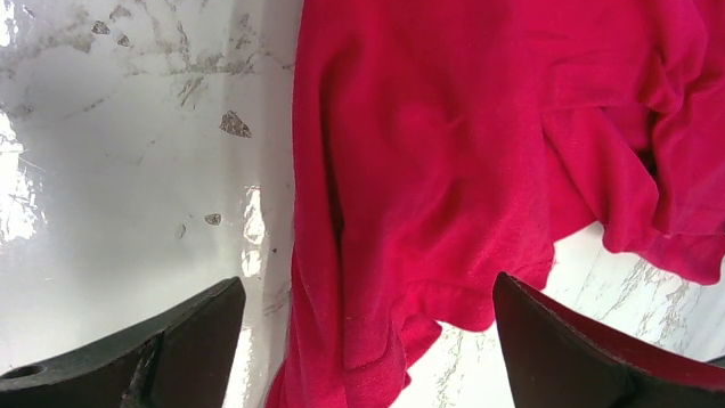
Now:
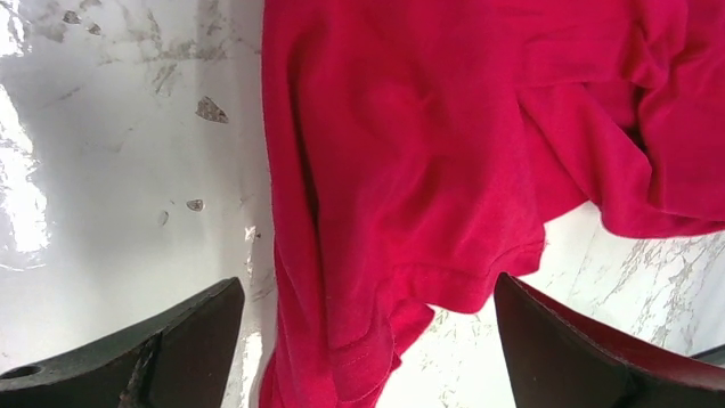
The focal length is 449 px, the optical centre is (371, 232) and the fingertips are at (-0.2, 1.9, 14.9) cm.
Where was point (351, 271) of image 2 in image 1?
[371, 293]
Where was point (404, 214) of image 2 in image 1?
[423, 233]
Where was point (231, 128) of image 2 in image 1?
[254, 142]
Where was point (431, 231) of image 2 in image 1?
[448, 251]
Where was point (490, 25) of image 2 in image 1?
[521, 50]
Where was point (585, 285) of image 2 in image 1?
[587, 301]
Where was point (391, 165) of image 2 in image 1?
[416, 187]
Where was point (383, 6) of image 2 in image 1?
[417, 27]
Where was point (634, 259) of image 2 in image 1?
[635, 276]
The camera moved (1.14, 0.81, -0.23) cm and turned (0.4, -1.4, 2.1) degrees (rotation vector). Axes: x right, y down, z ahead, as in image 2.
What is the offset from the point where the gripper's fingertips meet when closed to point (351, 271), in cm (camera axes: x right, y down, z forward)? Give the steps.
Match in image 1: (371, 293)
Lens distortion: small
With the camera's turn undone = (371, 293) rotated by (-0.4, 1.4, -2.1) degrees = (384, 296)
Disparity in x = 384 - 351 = 33 px
Pixels from centre = 384 - 371 = 13 px
Depth = (focal length * move right - pixels from centre * move ahead) / disparity = (449 * 1.14 - 13 * (-0.23)) / 33 = (511.86 - (-2.99)) / 33 = 514.85 / 33 = 15.6 cm
Right of the camera = (x - centre x) * depth / focal length = (351 - 371) * 15.6 / 449 = -0.7 cm
Down from the camera = (y - centre y) * depth / focal length = (271 - 232) * 15.6 / 449 = 1.4 cm
Offset = (right, down, depth) - fingertips = (-0.7, 1.4, 15.6) - (-0.2, 1.9, 14.9) = (-0.5, -0.5, 0.7) cm
Would closing now pinch that exact spot? maybe
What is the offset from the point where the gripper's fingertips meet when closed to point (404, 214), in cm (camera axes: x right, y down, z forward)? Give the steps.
Match in image 1: (423, 233)
Lens distortion: small
With the camera's turn undone = (423, 233) rotated by (-0.4, 1.4, -2.1) degrees = (434, 234)
Disparity in x = 434 - 404 = 30 px
Pixels from centre = 434 - 371 = 63 px
Depth = (focal length * move right - pixels from centre * move ahead) / disparity = (449 * 1.14 - 63 * (-0.23)) / 30 = (511.86 - (-14.49)) / 30 = 526.35 / 30 = 17.5 cm
Right of the camera = (x - centre x) * depth / focal length = (404 - 371) * 17.5 / 449 = 1.3 cm
Down from the camera = (y - centre y) * depth / focal length = (214 - 232) * 17.5 / 449 = -0.7 cm
Offset = (right, down, depth) - fingertips = (1.3, -0.7, 17.5) - (-0.2, 1.9, 14.9) = (1.5, -2.6, 2.6) cm
Would closing now pinch that exact spot? no
